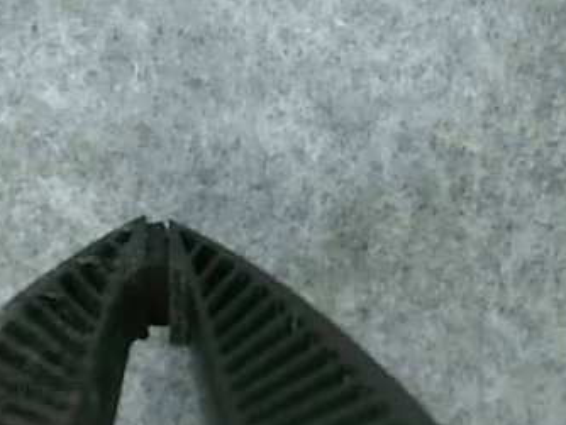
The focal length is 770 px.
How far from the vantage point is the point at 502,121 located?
0.144 metres

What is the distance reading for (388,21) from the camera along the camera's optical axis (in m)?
0.140

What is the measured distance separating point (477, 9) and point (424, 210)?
0.126 ft

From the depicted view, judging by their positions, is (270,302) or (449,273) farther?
(449,273)

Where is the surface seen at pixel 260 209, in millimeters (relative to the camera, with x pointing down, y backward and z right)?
(-1, -139, -4)

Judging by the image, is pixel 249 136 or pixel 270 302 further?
pixel 249 136

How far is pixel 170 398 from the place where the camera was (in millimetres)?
138

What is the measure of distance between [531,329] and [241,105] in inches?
2.60

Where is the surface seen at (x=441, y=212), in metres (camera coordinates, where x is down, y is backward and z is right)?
(0.000, -0.143, 0.029)

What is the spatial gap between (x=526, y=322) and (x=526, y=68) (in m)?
0.046

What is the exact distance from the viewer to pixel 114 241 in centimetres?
12.1

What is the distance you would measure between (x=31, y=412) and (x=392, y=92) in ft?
0.278

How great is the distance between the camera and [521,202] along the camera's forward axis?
0.145 metres

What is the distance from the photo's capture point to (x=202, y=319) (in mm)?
105

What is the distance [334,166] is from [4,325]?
0.066 meters

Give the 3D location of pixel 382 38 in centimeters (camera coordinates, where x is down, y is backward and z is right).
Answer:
(-3.2, -14.0, 1.8)

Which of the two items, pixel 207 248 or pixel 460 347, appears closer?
pixel 207 248

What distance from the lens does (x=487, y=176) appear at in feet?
0.472

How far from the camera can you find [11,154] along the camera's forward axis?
0.438 ft

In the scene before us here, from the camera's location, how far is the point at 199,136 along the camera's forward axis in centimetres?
13.7

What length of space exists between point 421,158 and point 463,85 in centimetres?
1.6
